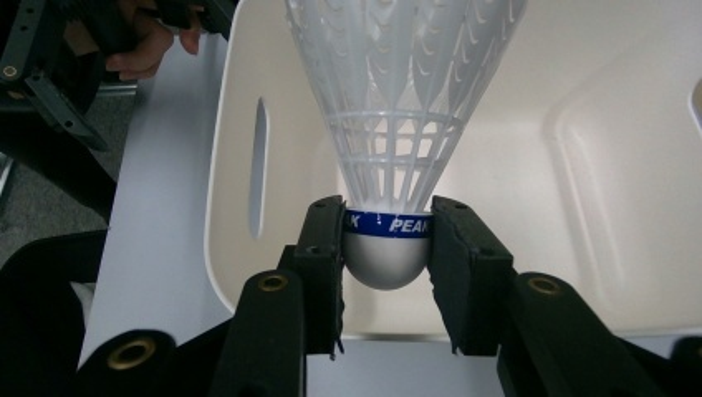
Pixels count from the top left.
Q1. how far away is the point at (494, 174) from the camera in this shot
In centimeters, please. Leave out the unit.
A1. 29.1

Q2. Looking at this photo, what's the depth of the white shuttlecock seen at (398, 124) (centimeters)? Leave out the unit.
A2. 7.0

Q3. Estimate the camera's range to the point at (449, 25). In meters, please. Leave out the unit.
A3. 0.063

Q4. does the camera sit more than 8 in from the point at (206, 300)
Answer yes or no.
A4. yes

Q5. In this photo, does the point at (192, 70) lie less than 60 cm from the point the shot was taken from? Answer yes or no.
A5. yes

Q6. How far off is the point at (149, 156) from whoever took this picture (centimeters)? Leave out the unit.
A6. 32.0

